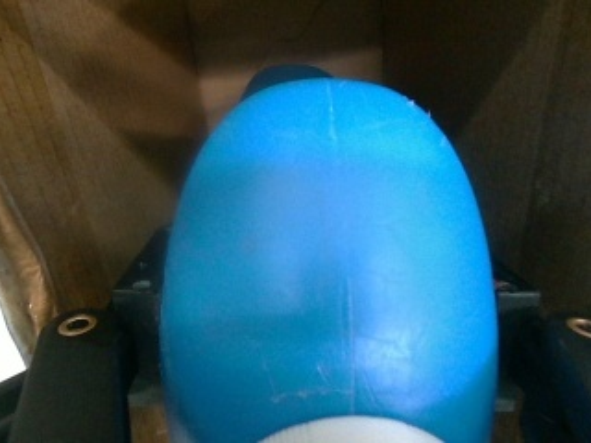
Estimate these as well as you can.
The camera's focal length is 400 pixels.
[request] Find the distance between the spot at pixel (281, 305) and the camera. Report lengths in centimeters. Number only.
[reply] 6.6
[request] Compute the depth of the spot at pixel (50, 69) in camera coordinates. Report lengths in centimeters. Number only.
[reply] 7.6
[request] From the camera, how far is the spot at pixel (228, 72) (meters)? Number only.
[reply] 0.199
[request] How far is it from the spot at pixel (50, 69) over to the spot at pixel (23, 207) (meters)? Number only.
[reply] 0.030
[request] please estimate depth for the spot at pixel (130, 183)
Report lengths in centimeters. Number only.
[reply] 11.1
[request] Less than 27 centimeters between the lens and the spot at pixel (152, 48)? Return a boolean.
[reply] True
